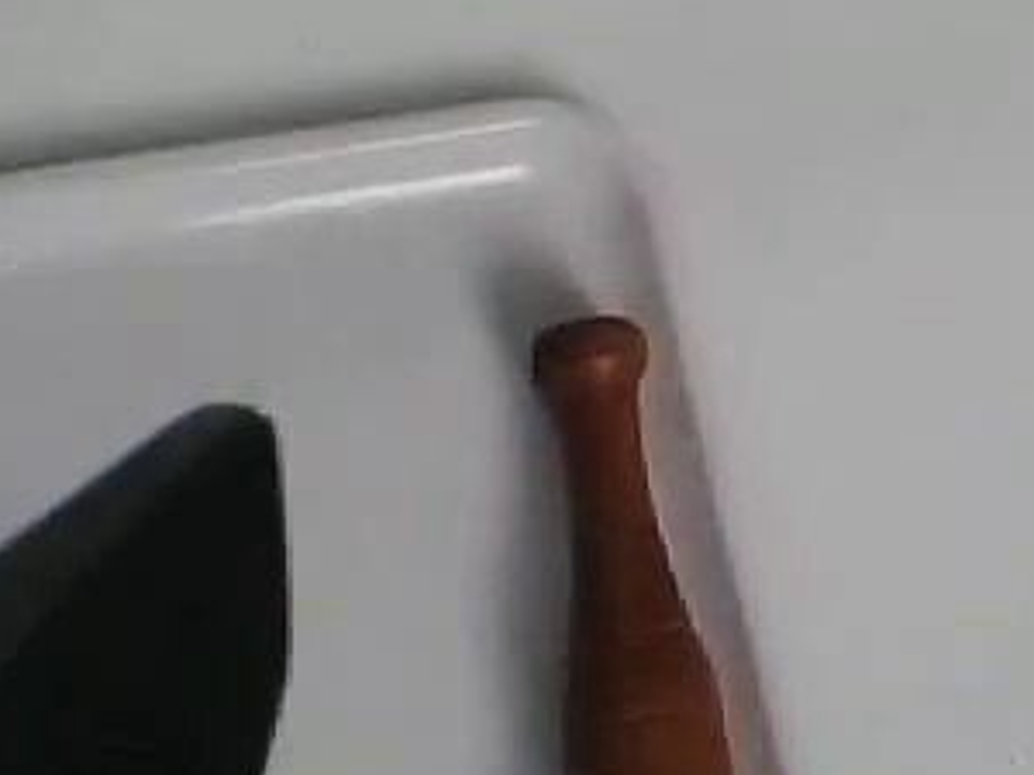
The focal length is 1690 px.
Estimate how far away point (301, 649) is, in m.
0.34
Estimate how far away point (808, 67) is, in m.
0.41
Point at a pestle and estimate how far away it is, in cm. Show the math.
Pixel: (639, 697)
Edges: (567, 696), (710, 673)
Size in pixels = √((710 − 567)² + (696 − 673)²) = 145 px
True size ≈ 2.8 cm
Depth = focal length × true size / size in pixels = 1690 × 2.8 / 145 = 32.6 cm
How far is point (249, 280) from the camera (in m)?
0.36
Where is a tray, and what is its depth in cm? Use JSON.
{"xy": [98, 284], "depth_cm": 35.2}
